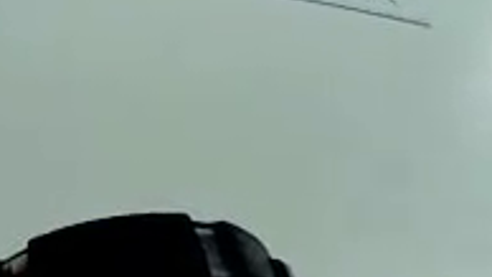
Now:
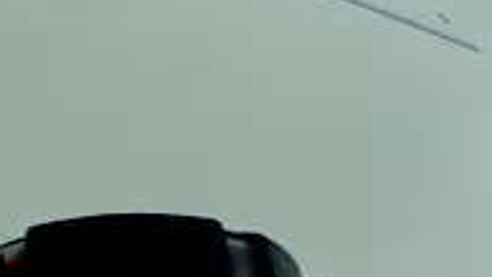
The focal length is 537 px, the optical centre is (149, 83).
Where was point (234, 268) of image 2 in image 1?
[205, 251]
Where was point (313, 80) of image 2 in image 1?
[274, 78]
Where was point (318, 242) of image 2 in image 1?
[299, 228]
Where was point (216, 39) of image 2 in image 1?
[177, 53]
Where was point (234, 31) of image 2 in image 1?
[193, 43]
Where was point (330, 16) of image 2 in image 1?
[284, 15]
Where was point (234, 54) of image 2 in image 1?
[196, 65]
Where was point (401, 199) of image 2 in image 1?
[374, 177]
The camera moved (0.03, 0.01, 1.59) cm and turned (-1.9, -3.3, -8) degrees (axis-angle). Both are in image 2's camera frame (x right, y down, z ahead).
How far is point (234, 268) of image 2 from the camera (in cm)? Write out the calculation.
Same point in image 1: (205, 251)
Lens distortion: too large to triangulate
Depth ~ 8.8 cm
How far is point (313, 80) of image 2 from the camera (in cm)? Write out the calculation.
Same point in image 1: (274, 78)
Lens distortion: too large to triangulate
Depth ~ 30.4 cm
